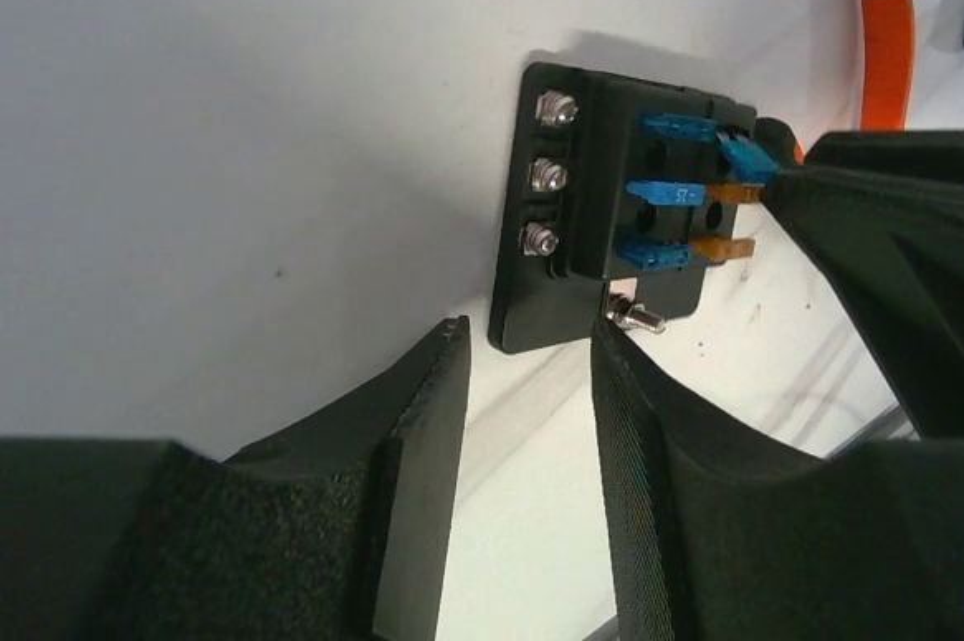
The lateral shift required before the jaws line up with the blue fuse near (663, 194) is 4 cm right.
In this image, the depth of the blue fuse near (663, 194) is roughly 15 cm.
